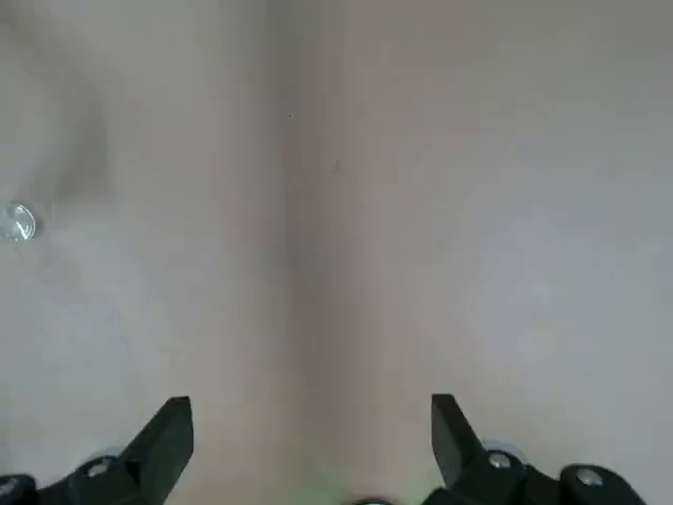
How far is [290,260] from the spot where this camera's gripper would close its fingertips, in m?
0.47

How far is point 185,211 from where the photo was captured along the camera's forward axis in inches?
24.16

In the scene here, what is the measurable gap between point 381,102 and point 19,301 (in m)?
0.64

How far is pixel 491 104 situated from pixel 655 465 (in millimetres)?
646

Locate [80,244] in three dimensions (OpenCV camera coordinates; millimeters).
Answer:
(-396, -15, 622)

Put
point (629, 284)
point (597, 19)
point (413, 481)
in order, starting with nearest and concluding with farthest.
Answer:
point (597, 19) < point (629, 284) < point (413, 481)

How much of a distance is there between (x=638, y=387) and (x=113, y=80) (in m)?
0.94

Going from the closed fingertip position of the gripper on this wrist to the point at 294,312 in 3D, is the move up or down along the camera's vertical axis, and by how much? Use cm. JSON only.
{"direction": "down", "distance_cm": 3.7}

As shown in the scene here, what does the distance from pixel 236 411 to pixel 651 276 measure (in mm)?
688

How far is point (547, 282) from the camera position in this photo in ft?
2.05

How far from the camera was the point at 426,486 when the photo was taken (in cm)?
67.9

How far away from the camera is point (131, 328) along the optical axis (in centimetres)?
64.2

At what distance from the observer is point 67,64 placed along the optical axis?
1.912ft

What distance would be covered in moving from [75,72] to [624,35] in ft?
2.57

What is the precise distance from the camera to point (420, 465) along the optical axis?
2.210 feet

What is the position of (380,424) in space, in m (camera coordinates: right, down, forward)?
(0.069, 0.278, 0.663)

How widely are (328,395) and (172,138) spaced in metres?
0.46

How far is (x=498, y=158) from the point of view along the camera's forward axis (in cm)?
59.7

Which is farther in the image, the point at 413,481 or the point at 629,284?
the point at 413,481

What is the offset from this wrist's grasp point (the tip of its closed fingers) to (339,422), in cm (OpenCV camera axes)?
(1.1, 22.0, 50.7)

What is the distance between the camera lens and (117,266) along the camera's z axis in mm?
627

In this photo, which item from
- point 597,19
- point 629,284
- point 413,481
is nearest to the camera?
point 597,19

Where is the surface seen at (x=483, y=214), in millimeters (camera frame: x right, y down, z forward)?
(218, -60, 610)

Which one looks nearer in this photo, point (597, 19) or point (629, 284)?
point (597, 19)

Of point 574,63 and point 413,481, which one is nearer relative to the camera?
point 574,63

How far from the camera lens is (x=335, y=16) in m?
0.57

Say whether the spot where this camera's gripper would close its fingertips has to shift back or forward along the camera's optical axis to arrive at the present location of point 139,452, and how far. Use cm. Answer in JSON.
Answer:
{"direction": "back", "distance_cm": 4.6}
